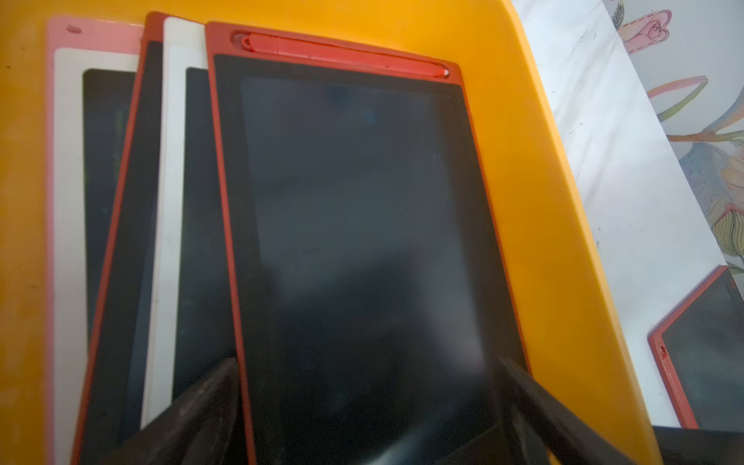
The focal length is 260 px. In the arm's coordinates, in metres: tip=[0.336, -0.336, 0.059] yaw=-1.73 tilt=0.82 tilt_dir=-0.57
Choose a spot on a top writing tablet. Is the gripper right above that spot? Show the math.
Top writing tablet: at (362, 241)
Where the gripper would land: (349, 362)
Error right in the picture ≈ 0.003 m
Error up in the picture ≈ 0.049 m
Picture right, in the arm's axes = (cos(yaw), sin(yaw)) = (cos(-1.73), sin(-1.73)) = (-0.159, -0.987)
Picture up, in the arm's axes = (-sin(yaw), cos(yaw)) = (0.987, -0.159)
Move = error right × picture right + error up × picture up = 0.003 × (-0.159, -0.987) + 0.049 × (0.987, -0.159) = (0.048, -0.011) m
Target = tip + move = (0.336, -0.336) + (0.048, -0.011) = (0.384, -0.347) m
Length of the move = √(0.048² + (-0.011)²) = 0.049 m
Lined up (within 0.02 m)? 0.049 ≥ 0.02, so no
